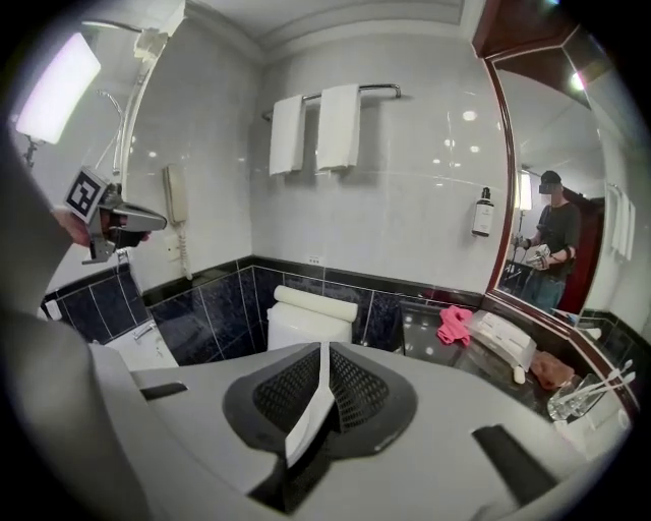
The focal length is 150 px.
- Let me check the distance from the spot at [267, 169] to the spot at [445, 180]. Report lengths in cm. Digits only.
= 76.5
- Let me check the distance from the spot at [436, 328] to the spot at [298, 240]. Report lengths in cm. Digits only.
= 65.4
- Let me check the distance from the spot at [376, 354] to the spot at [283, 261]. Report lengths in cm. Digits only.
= 72.5
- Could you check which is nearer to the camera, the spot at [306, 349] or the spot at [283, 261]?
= spot at [306, 349]
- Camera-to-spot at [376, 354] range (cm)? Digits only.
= 8.9
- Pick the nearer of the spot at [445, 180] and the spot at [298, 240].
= spot at [445, 180]
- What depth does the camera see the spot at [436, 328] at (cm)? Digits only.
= 43.3
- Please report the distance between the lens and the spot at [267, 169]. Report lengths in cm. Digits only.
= 66.1
